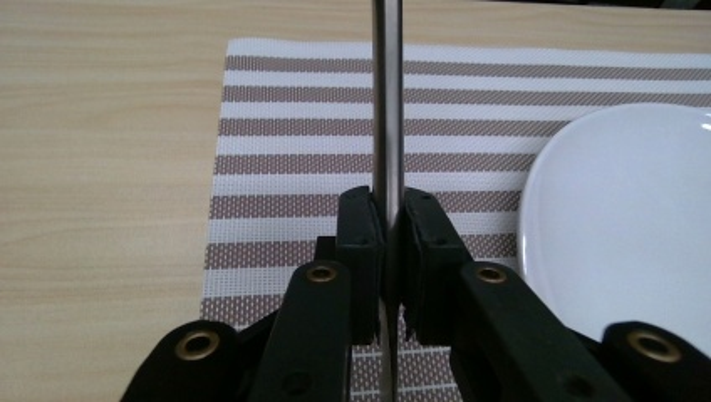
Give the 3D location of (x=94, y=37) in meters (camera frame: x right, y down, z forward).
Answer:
(-0.146, -0.092, 0.202)

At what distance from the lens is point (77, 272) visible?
141 mm

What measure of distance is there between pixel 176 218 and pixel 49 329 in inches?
2.27

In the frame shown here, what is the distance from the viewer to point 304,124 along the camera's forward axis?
0.186 m

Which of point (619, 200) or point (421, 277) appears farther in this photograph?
point (619, 200)

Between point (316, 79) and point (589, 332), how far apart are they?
0.176 meters

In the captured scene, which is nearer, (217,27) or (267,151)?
(267,151)

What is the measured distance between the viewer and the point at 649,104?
189 mm

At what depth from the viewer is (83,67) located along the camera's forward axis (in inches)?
7.52

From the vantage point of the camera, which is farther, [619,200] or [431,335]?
[619,200]

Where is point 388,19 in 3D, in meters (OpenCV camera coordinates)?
(0.007, -0.041, 0.082)

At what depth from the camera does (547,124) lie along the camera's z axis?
0.202m

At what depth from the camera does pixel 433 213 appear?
8.9cm

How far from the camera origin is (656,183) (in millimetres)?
181

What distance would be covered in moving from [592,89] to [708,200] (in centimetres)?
8.5

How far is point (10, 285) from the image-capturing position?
13.7 centimetres

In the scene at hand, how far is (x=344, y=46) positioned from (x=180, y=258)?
151mm

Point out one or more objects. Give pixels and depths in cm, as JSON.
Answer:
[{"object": "thin flat metal utensil", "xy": [386, 101], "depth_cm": 8.5}]
